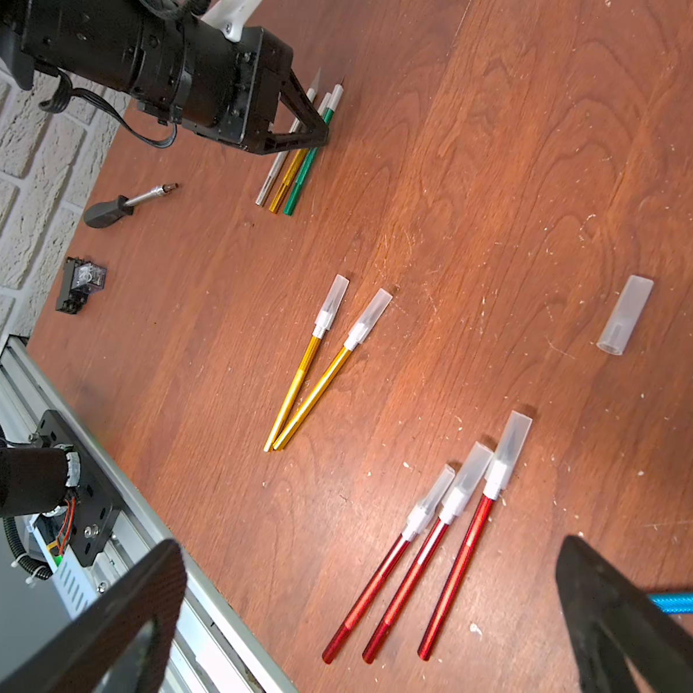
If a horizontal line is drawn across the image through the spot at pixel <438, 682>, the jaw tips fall above it.
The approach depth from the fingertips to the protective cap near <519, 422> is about 0.113 metres.
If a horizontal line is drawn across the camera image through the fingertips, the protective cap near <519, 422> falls above it.
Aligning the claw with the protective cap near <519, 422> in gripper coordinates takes 0.081 metres right and 0.047 metres down.
